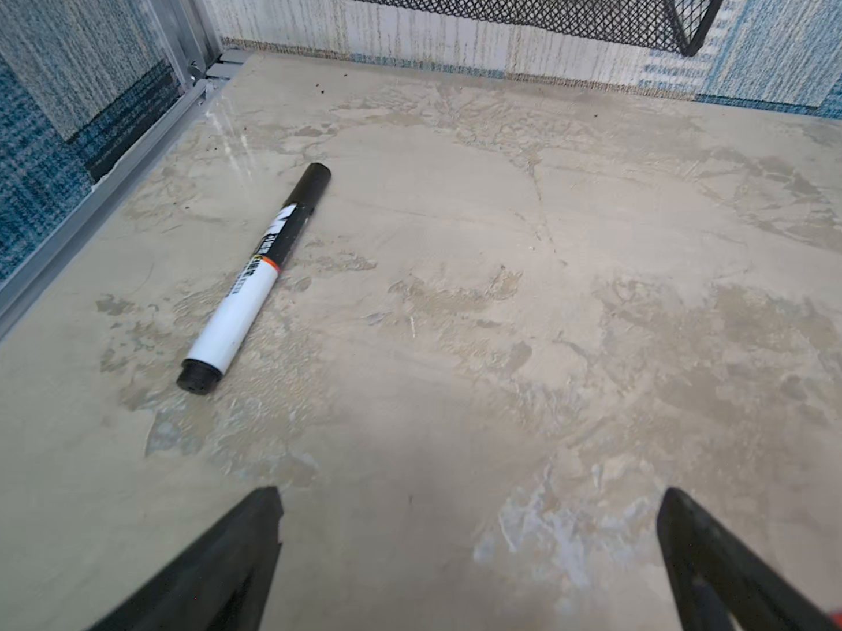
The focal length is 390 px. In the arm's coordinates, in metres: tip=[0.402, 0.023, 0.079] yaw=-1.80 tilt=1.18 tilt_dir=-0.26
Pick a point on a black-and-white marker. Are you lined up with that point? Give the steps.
Black-and-white marker: pixel (254, 280)
Going straight down, the gripper lands at: (449, 558)
Gap right in the picture ~ -0.099 m
Gap up in the picture ~ 0.105 m
Picture right, in the arm's axes = (cos(yaw), sin(yaw)) = (cos(-1.80), sin(-1.80)) = (-0.227, -0.974)
Picture up, in the arm's axes = (-sin(yaw), cos(yaw)) = (0.974, -0.227)
Move = gap right * picture right + gap up * picture up = -0.099 * (-0.227, -0.974) + 0.105 * (0.974, -0.227) = (0.125, 0.073) m
Goal = tip + move = (0.402, 0.023) + (0.125, 0.073) = (0.527, 0.096) m
Distance to move = sqrt(0.125**2 + 0.073**2) = 0.145 m
Lined up (within 0.02 m)? 0.145 >= 0.02, so no
